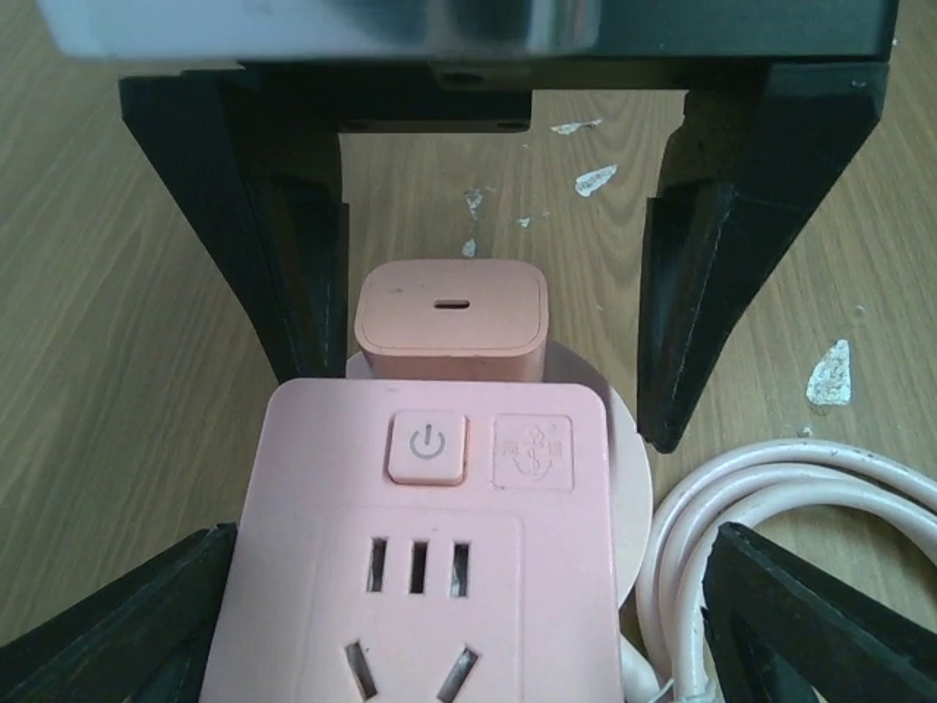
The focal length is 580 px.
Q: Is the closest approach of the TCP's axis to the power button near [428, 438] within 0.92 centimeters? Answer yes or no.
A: no
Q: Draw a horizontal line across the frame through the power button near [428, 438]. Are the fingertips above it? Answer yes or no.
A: no
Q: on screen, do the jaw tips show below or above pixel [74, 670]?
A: above
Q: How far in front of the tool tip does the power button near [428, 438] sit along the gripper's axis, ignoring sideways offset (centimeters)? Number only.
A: 0.8
